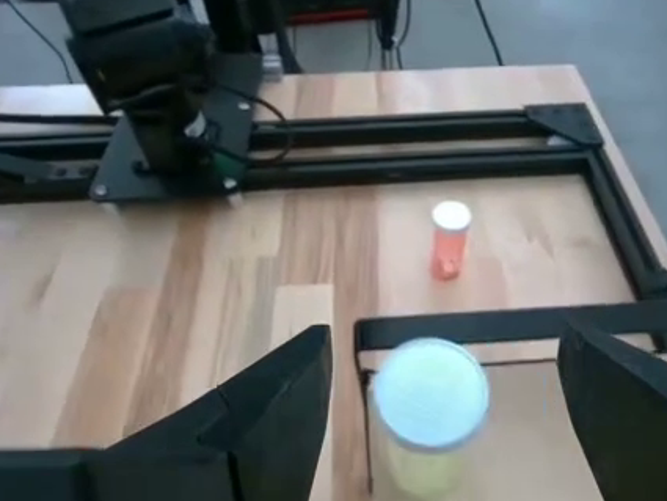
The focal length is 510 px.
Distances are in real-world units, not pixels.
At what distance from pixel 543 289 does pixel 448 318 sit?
24.5 centimetres

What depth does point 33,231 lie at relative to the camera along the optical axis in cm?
45.9

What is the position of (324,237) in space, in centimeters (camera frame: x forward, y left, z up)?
(42.2, 0.6, 1.0)

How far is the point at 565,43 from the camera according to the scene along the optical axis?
7.294ft

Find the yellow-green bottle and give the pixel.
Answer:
[427,413]

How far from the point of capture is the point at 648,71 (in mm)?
2035

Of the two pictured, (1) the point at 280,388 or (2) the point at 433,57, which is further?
(2) the point at 433,57

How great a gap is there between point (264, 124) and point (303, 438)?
17.38 inches

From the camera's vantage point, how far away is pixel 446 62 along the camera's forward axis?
213.6 cm

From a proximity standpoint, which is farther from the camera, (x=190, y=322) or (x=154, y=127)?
(x=154, y=127)

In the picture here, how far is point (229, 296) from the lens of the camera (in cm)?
39.5

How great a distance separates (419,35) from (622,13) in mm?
1064

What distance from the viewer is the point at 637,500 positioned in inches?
2.77

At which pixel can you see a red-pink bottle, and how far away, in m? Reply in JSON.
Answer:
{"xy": [448, 242], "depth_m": 0.351}

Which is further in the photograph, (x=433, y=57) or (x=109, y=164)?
(x=433, y=57)

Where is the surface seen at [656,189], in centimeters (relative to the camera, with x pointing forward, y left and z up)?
(159.3, -109.4, 20.9)

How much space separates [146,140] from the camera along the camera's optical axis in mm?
425

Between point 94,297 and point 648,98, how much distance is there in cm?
219.8

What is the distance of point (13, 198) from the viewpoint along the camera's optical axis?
1.571 feet
